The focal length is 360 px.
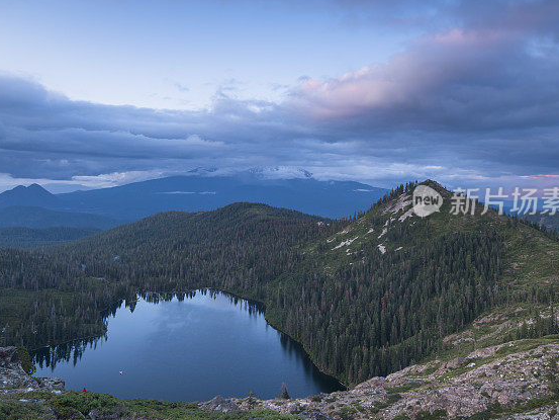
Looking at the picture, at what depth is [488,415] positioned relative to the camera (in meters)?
71.7

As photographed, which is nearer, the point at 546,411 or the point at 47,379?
the point at 47,379

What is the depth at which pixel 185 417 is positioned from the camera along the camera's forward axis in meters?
34.3

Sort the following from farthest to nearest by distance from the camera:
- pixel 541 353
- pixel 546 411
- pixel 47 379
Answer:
1. pixel 541 353
2. pixel 546 411
3. pixel 47 379

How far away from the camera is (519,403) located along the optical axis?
2906 inches

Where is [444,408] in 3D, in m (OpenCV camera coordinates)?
(30.65, 38.15, 75.13)

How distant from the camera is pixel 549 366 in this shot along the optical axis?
8107cm

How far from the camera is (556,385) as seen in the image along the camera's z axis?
75636 mm

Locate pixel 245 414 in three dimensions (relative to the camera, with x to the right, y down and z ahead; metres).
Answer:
(-3.73, 19.51, 34.46)

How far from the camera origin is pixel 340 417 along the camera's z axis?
77.6m

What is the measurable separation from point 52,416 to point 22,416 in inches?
91.9

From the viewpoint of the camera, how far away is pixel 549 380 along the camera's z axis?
256 feet

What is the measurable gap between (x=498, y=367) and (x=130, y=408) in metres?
82.5

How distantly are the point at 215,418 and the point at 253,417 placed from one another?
3825mm

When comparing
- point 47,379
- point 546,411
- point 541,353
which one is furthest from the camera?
point 541,353

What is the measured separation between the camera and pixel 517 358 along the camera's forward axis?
88187mm

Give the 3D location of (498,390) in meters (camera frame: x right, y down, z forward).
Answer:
(41.87, 35.24, 77.94)

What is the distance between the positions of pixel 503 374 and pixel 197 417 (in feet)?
246

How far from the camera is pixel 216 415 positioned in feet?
113

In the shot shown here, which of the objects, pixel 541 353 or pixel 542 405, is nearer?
pixel 542 405

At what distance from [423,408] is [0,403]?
74426 mm

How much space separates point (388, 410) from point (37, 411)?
7094 cm
